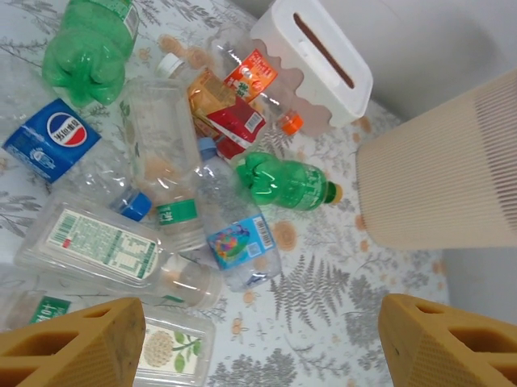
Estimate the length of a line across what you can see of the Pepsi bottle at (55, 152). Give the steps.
True size ~ 5.2 cm
Opposite edges: (37, 172), (85, 122)
Size in the image = sqrt((85 - 37)**2 + (172 - 122)**2) = 69 px
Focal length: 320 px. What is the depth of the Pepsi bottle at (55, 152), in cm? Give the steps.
Depth = focal length * true size / size in the image = 320 * 5.2 / 69 = 24.1 cm
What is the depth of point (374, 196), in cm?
52.3
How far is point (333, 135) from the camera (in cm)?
54.7
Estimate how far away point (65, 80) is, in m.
0.256
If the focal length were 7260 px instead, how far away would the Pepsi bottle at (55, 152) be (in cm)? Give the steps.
Depth = focal length * true size / size in the image = 7260 * 5.2 / 69 = 547.1 cm
